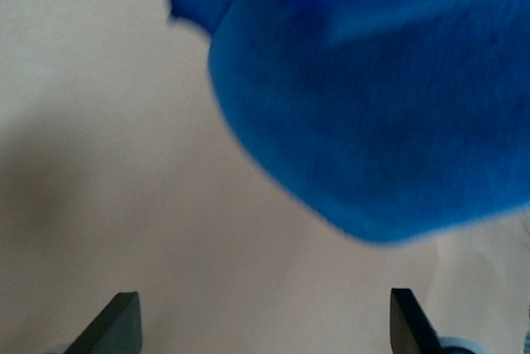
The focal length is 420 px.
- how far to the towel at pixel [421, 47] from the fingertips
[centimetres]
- 10.9 centimetres.
